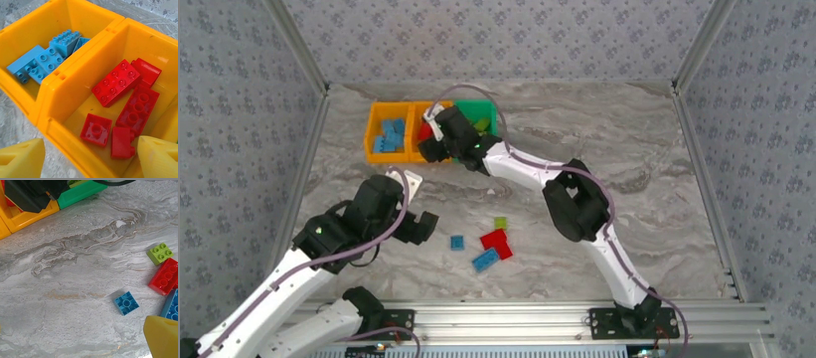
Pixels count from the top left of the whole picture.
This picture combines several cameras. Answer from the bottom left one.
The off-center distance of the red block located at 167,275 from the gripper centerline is 18 centimetres to the right.
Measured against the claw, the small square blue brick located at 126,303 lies right.
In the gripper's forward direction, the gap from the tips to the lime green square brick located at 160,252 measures 20 centimetres.
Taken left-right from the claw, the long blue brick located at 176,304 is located 18 centimetres to the right.
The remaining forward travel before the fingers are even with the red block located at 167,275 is 17 centimetres.
